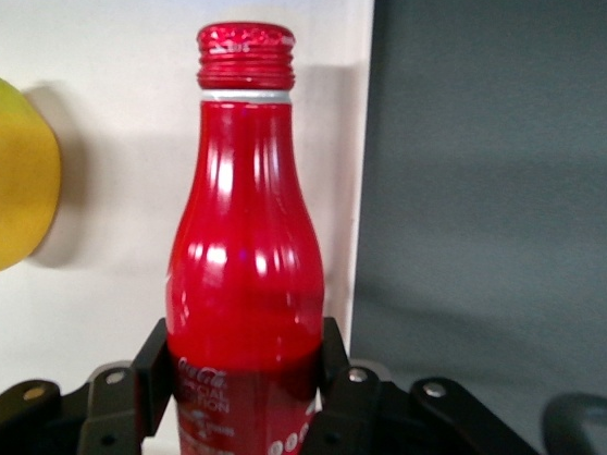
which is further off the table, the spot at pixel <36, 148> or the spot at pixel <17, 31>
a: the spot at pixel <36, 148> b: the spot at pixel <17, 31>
a
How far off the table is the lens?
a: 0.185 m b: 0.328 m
a
